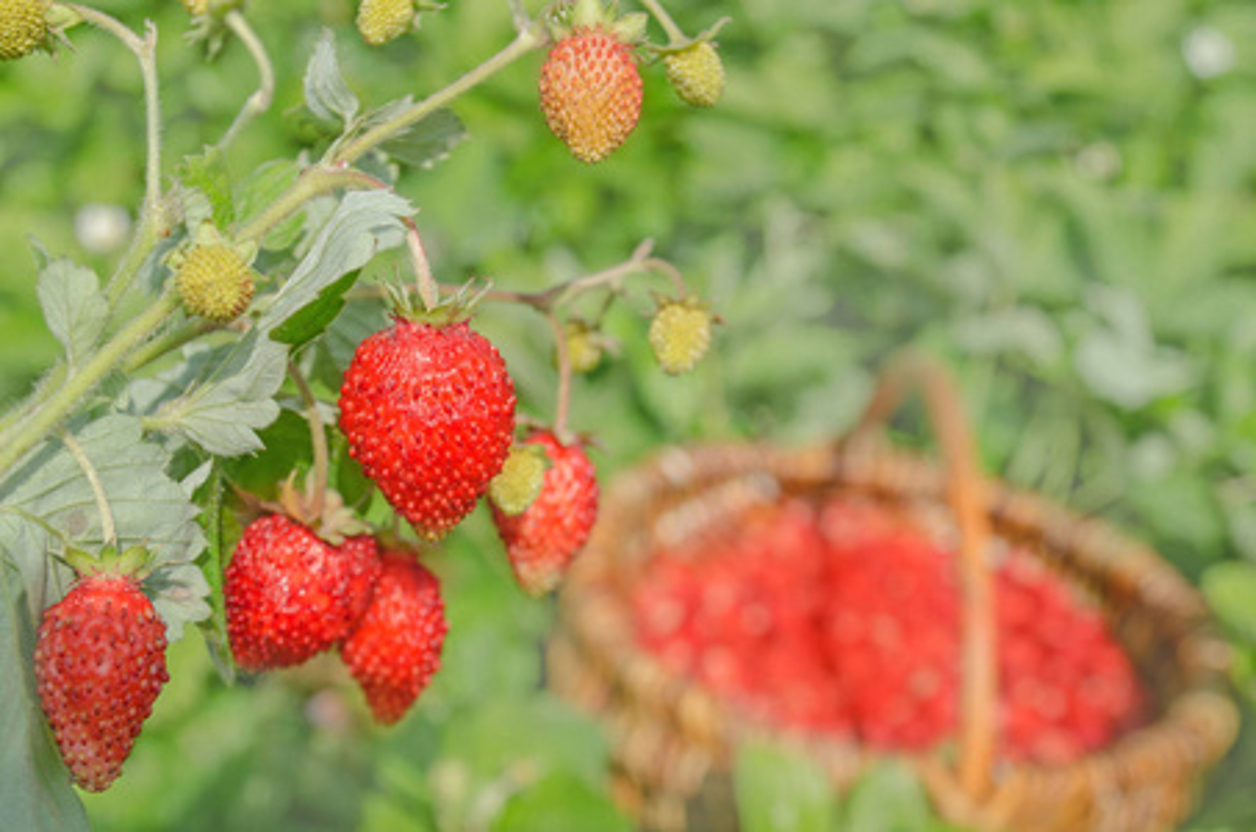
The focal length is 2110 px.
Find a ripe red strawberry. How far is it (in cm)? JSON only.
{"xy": [101, 672], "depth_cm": 21.7}
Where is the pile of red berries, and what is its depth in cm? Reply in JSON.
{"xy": [880, 636], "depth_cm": 56.4}
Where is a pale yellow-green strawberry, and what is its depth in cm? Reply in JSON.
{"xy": [214, 281], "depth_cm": 21.6}
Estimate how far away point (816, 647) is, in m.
0.573
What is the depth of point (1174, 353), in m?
0.587
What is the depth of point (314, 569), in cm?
23.5
